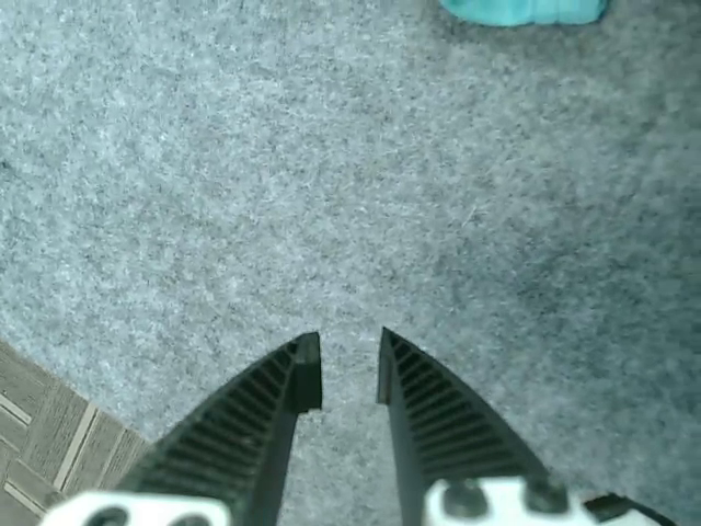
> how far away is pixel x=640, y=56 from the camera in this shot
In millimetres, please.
~145 mm.
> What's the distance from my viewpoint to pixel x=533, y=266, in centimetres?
~16.1 cm.
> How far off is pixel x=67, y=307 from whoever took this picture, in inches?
~8.5 in.
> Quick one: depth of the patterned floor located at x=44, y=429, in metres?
~1.117 m.
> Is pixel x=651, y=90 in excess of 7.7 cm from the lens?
Yes.
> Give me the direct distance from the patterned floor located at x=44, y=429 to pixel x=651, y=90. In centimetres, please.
~131.2 cm.
